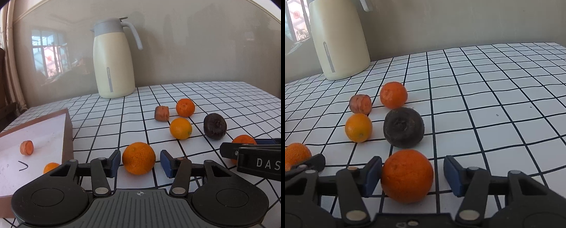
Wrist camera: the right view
Which one is closer to the lens, the yellow-orange citrus @ (359, 127) or the carrot stub @ (361, 104), in this image?
The yellow-orange citrus

Which one is closer to the lens, the spot at (357, 175) or the dark shrivelled fruit @ (404, 127), in this image?
The spot at (357, 175)

Which one is closer to the lens, the spot at (467, 33) or the spot at (452, 114), in this image?
The spot at (452, 114)

Which one is closer to the lens, the spot at (404, 144) or the spot at (327, 13), in this image?
The spot at (404, 144)

Which one is closer to the lens, the spot at (519, 50) or the spot at (424, 24), in this image?
The spot at (519, 50)

How much distance lies between the yellow-orange citrus @ (359, 127) and the dark shrivelled fruit @ (404, 127), point to point? Report lengths in cm.
About 5.5 cm

how far apart the carrot stub @ (361, 104) and the spot at (327, 13)
Report lengths in cm.
About 27.1 cm

